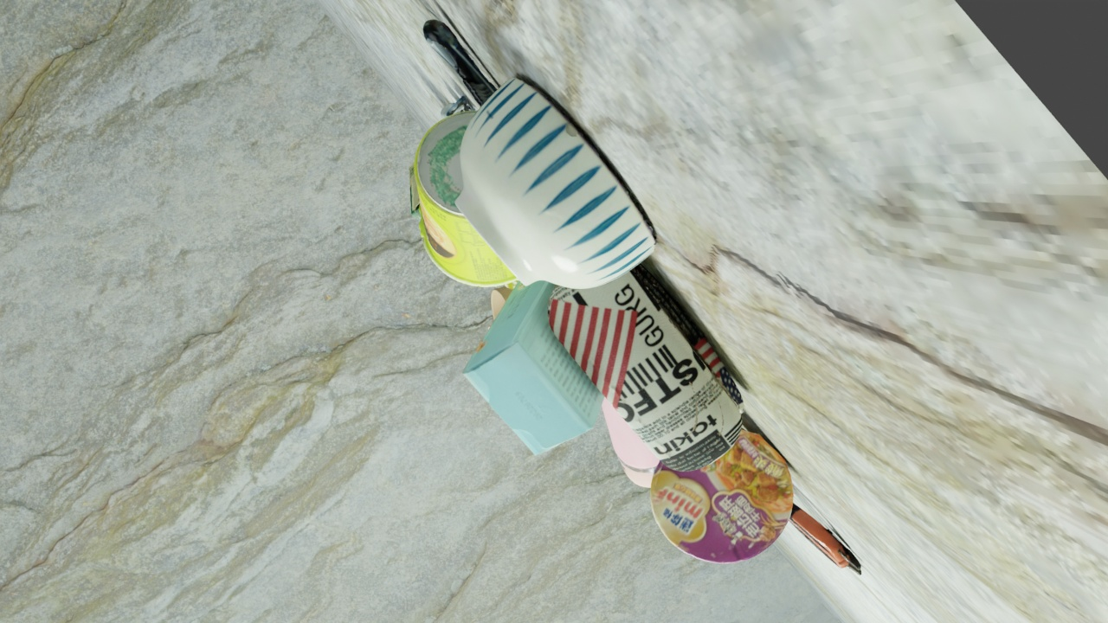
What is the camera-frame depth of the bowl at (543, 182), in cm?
41.5
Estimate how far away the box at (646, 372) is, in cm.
51.3
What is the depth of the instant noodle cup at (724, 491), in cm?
67.1
